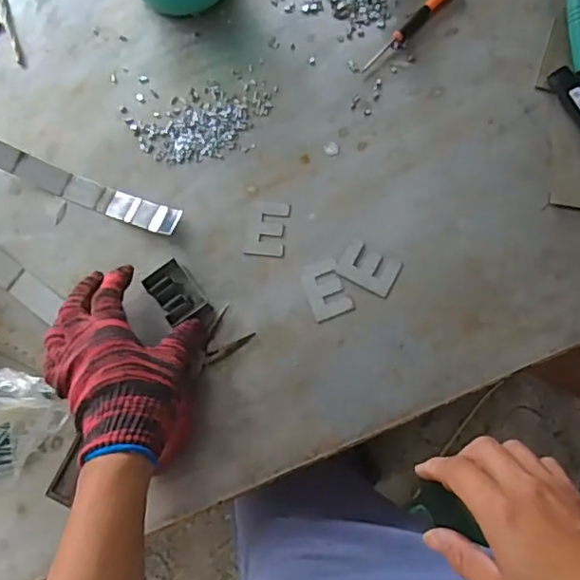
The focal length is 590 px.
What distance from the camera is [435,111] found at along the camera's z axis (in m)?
0.582

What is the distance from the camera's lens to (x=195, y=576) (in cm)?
123.1

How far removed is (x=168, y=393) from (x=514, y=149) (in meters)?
0.394

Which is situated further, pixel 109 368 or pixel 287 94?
pixel 287 94

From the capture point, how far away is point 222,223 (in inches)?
22.57

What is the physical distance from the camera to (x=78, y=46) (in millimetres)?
636

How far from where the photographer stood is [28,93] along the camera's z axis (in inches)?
24.89

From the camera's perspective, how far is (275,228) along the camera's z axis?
0.568 m

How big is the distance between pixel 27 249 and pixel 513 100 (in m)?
0.498

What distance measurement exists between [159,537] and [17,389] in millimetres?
846

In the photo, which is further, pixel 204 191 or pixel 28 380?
pixel 204 191

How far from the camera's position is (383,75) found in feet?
1.945

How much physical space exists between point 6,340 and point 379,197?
1.222 ft

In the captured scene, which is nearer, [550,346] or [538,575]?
[538,575]

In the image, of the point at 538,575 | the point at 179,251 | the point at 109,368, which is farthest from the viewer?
the point at 179,251

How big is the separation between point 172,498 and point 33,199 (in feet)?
1.046

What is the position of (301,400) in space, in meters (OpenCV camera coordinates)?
(0.011, 0.098, 0.529)

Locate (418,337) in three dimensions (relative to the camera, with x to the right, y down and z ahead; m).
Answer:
(0.116, 0.043, 0.530)

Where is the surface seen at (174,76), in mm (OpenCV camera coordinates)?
(-119, -220, 616)

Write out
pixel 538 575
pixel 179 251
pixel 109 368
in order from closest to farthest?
pixel 538 575 < pixel 109 368 < pixel 179 251

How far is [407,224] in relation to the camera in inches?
21.89

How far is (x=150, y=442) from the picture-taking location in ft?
1.439

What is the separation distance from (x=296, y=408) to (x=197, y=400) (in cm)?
8.9
